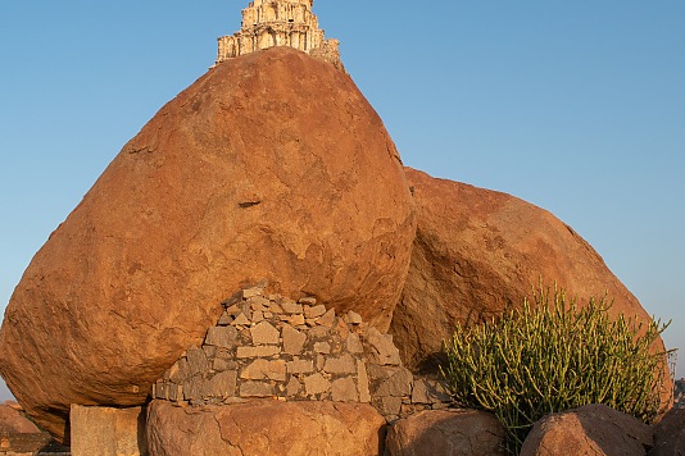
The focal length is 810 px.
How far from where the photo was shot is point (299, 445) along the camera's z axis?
7266 millimetres

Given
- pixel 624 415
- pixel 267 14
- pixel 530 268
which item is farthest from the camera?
pixel 267 14

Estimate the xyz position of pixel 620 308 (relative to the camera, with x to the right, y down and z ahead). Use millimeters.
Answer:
(3318, 957, 9741)

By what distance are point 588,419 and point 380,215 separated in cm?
355

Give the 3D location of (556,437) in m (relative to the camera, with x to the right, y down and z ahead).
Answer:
(1.42, 1.39, 5.42)

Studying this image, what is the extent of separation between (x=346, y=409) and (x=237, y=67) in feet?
12.1

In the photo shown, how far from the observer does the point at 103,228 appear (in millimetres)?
8014

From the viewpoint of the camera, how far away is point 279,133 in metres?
8.15

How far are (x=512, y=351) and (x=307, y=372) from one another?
1.98m

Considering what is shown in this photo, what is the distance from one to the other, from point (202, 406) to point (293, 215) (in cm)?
204

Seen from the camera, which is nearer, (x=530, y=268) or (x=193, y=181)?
(x=193, y=181)

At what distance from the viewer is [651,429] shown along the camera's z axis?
20.8 ft

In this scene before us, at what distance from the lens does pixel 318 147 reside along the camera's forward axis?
8263mm

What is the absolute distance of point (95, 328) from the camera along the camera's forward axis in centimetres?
782

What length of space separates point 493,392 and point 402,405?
115 centimetres

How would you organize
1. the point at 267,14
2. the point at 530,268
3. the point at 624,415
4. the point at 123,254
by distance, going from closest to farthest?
1. the point at 624,415
2. the point at 123,254
3. the point at 530,268
4. the point at 267,14

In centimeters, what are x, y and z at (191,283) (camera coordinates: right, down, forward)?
(-147, 54, 785)

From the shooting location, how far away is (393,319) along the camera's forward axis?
10.4 m

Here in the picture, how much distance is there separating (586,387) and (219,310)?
3.55 m

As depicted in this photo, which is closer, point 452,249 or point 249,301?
point 249,301

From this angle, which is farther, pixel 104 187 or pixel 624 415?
pixel 104 187

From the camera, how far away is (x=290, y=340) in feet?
26.0

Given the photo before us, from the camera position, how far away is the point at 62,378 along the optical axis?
8.41m
